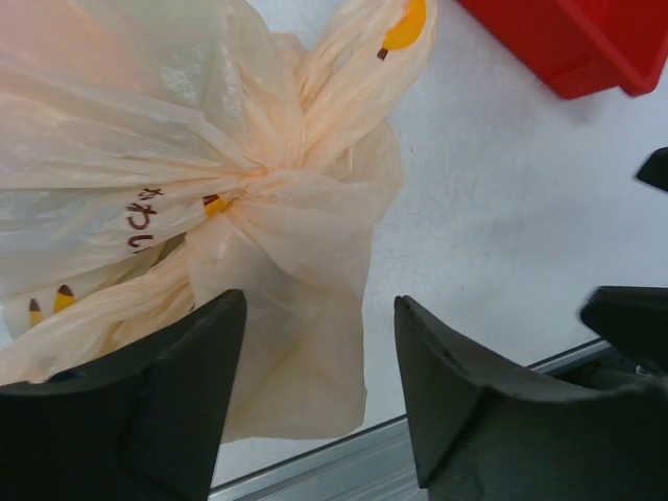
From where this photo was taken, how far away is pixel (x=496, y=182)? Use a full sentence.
Pixel (x=496, y=182) sits 386 mm from the camera.

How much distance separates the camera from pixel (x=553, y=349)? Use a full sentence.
Pixel (x=553, y=349) sits 416 mm from the camera.

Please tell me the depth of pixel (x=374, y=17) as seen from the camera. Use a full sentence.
In this image, the depth of pixel (x=374, y=17) is roughly 202 mm.

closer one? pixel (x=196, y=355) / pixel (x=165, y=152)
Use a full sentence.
Of pixel (x=196, y=355) and pixel (x=165, y=152), the shallower in depth is pixel (x=196, y=355).

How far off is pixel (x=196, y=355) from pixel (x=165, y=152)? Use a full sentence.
The real-world distance between pixel (x=165, y=152) and pixel (x=196, y=355) is approximately 86 mm.

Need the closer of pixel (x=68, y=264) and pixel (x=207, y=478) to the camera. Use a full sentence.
When pixel (x=68, y=264) and pixel (x=207, y=478) are compared by distance to the camera, the closer is pixel (x=207, y=478).

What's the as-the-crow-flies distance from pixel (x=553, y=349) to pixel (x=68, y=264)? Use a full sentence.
Pixel (x=68, y=264) lies at a distance from pixel (x=553, y=349) of about 429 mm.

